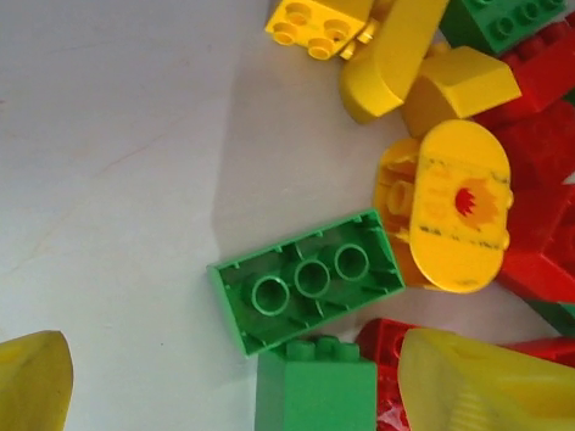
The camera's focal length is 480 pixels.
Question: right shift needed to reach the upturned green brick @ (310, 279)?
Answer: Yes

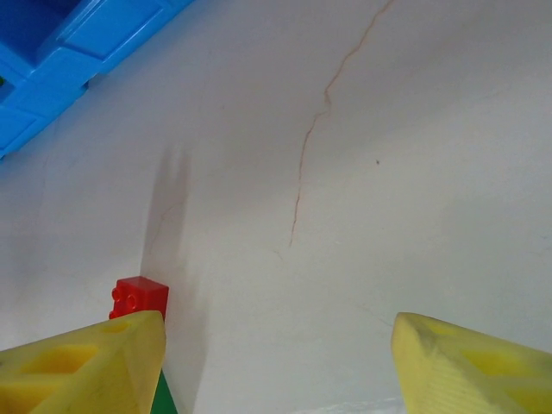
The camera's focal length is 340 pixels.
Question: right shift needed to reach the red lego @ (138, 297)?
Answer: No

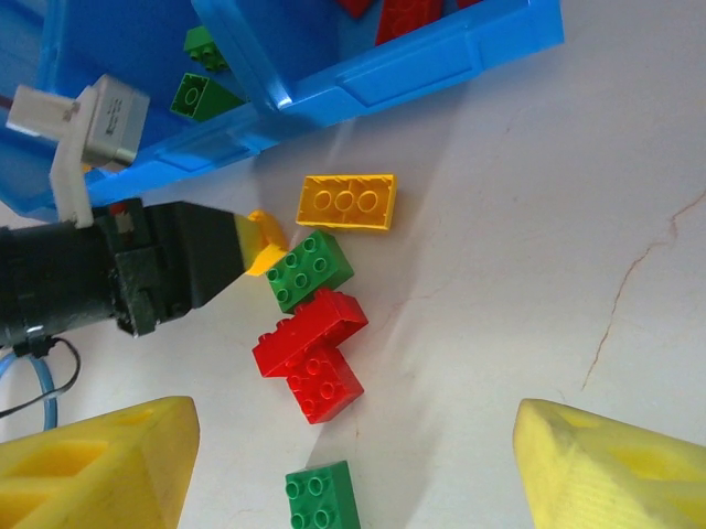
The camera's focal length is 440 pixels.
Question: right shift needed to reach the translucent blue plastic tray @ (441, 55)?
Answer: Yes

